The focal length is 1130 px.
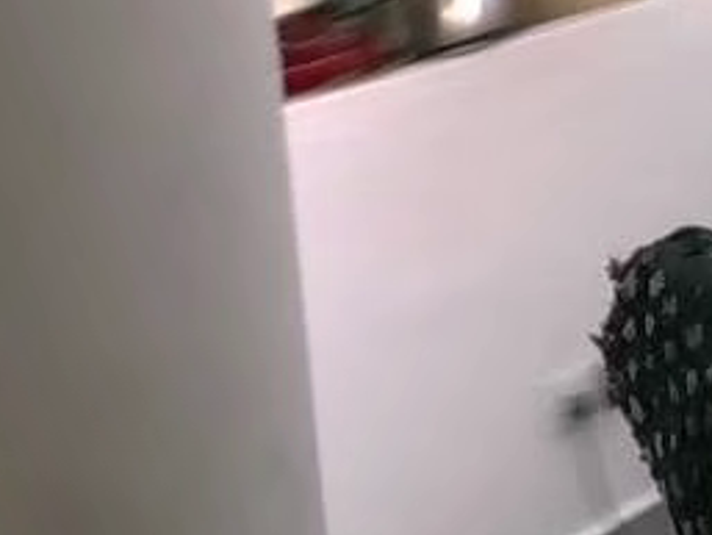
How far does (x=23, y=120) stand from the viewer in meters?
0.05

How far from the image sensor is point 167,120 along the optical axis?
0.185 ft

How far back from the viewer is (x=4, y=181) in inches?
1.99

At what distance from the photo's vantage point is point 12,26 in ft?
0.16

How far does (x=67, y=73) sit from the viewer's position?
2.03 inches

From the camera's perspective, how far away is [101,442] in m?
0.06

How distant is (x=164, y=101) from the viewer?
5.6 cm

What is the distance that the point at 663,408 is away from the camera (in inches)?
3.71

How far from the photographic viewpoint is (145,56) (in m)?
0.06
